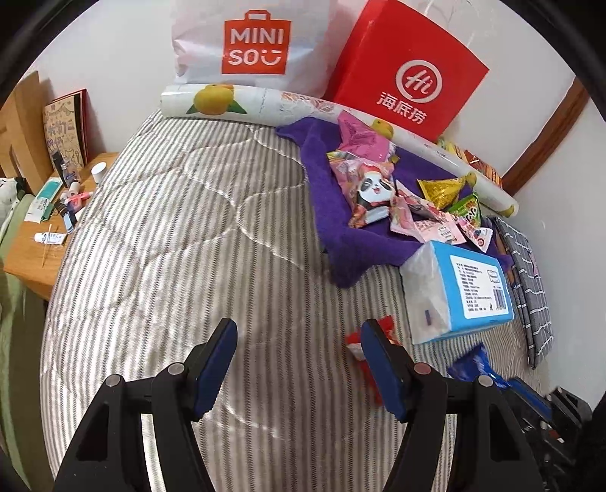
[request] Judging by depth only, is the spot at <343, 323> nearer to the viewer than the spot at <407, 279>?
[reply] Yes.
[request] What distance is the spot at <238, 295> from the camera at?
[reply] From where the picture was taken, the spot at <238, 295> is about 0.177m away.
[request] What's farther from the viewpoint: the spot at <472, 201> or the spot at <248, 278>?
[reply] Of the spot at <472, 201> and the spot at <248, 278>, the one sitting further away is the spot at <472, 201>.
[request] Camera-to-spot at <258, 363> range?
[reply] The estimated depth of the spot at <258, 363> from the camera is 0.157m.
